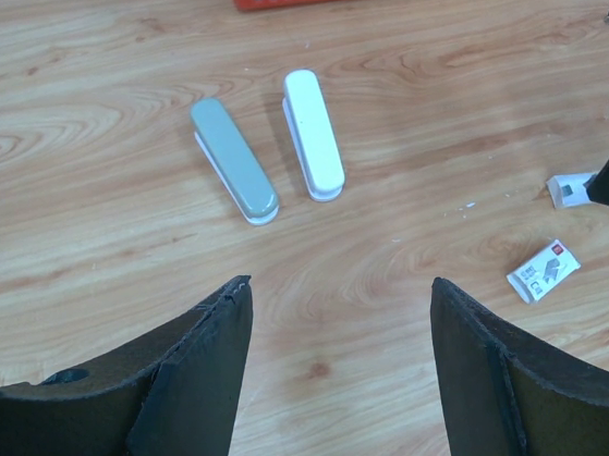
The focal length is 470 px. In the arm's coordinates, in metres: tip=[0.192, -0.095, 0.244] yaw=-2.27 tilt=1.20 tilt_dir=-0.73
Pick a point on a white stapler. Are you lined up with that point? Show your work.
White stapler: at (315, 134)
Going straight down, the gripper lands at: (311, 343)
Error right in the picture ≈ -0.004 m
Error up in the picture ≈ 0.160 m
Picture right, in the arm's axes = (cos(yaw), sin(yaw)) = (cos(-2.27), sin(-2.27)) = (-0.644, -0.765)
Picture up, in the arm's axes = (-sin(yaw), cos(yaw)) = (0.765, -0.644)
Move = error right × picture right + error up × picture up = -0.004 × (-0.644, -0.765) + 0.160 × (0.765, -0.644) = (0.125, -0.100) m
New position = tip + move = (0.192, -0.095) + (0.125, -0.100) = (0.317, -0.195) m
Length of the move = √(0.125² + (-0.100)²) = 0.160 m
Lined up (within 0.02 m)? 0.160 ≥ 0.02, so no
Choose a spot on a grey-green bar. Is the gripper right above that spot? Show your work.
Grey-green bar: at (234, 174)
Going straight down, the gripper lands at: (311, 343)
Error right in the picture ≈ -0.065 m
Error up in the picture ≈ 0.122 m
Picture right, in the arm's axes = (cos(yaw), sin(yaw)) = (cos(-2.27), sin(-2.27)) = (-0.644, -0.765)
Picture up, in the arm's axes = (-sin(yaw), cos(yaw)) = (0.765, -0.644)
Move = error right × picture right + error up × picture up = -0.065 × (-0.644, -0.765) + 0.122 × (0.765, -0.644) = (0.135, -0.029) m
New position = tip + move = (0.192, -0.095) + (0.135, -0.029) = (0.327, -0.124) m
Length of the move = √(0.135² + (-0.029)²) = 0.138 m
Lined up (within 0.02 m)? 0.138 ≥ 0.02, so no
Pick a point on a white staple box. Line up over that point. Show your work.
White staple box: at (543, 270)
Going straight down, the gripper lands at: (311, 343)
Error right in the picture ≈ 0.193 m
Error up in the picture ≈ 0.062 m
Picture right, in the arm's axes = (cos(yaw), sin(yaw)) = (cos(-2.27), sin(-2.27)) = (-0.644, -0.765)
Picture up, in the arm's axes = (-sin(yaw), cos(yaw)) = (0.765, -0.644)
Move = error right × picture right + error up × picture up = 0.193 × (-0.644, -0.765) + 0.062 × (0.765, -0.644) = (-0.077, -0.188) m
New position = tip + move = (0.192, -0.095) + (-0.077, -0.188) = (0.115, -0.283) m
Length of the move = √((-0.077)² + (-0.188)²) = 0.203 m
Already lined up (within 0.02 m)? 0.203 ≥ 0.02, so no
